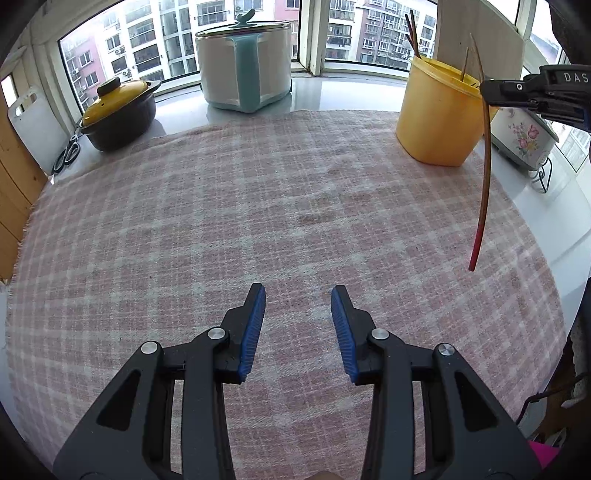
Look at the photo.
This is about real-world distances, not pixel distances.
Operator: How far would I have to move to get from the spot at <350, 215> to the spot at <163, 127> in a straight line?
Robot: Approximately 0.355 m.
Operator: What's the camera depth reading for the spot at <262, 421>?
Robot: Looks like 0.126 m.
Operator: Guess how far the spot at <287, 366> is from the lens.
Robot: Its depth is about 0.152 m.
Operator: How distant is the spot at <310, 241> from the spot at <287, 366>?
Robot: Roughly 0.113 m.
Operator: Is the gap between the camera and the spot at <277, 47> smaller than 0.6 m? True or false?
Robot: True
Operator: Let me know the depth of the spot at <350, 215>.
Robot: That's 0.230 m.
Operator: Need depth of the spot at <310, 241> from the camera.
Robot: Somewhere near 0.212 m.
